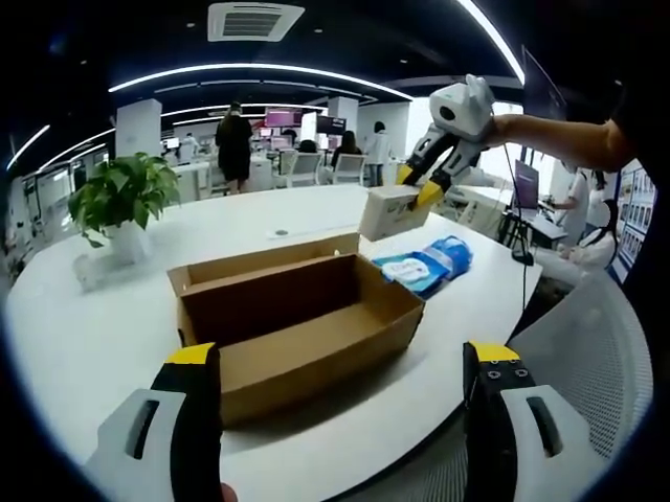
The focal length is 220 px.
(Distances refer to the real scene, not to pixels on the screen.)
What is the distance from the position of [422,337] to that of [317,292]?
0.612ft

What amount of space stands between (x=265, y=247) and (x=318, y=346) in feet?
1.116

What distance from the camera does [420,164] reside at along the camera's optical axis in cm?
27.9

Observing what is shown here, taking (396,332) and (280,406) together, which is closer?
(280,406)

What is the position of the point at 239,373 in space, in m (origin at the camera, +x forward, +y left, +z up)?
(0.233, 0.136, -0.164)

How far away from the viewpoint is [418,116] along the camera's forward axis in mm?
4930

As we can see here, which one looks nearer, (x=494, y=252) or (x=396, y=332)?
(x=396, y=332)

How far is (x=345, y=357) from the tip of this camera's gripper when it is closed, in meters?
0.102

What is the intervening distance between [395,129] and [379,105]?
1121mm

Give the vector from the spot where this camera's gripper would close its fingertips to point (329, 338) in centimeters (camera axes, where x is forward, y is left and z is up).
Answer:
(18.7, 1.8, -8.3)

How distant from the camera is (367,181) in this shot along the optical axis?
4081 mm

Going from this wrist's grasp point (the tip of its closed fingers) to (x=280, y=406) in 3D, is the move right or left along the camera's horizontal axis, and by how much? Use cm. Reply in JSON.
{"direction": "left", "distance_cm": 6.6}

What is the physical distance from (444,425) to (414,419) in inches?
1.68

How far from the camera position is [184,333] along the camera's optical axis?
0.191 m

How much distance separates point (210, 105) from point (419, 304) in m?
7.296

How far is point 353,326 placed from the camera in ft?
1.100

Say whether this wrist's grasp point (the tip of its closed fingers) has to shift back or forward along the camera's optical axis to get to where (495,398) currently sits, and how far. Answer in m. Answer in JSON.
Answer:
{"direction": "back", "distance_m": 0.072}

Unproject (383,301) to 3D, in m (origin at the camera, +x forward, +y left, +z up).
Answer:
(0.336, -0.063, -0.082)

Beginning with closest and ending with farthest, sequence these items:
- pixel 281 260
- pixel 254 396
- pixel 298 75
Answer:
pixel 254 396
pixel 281 260
pixel 298 75

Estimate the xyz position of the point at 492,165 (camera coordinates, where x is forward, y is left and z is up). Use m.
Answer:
(3.818, -3.300, 1.839)

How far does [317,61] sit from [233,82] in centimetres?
205.6

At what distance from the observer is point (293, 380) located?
177mm

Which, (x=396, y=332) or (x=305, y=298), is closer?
(x=396, y=332)

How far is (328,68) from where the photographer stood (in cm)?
365.6

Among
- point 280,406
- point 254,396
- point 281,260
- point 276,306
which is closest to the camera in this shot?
point 254,396

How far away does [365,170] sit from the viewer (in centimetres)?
393.1

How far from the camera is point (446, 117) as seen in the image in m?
0.222
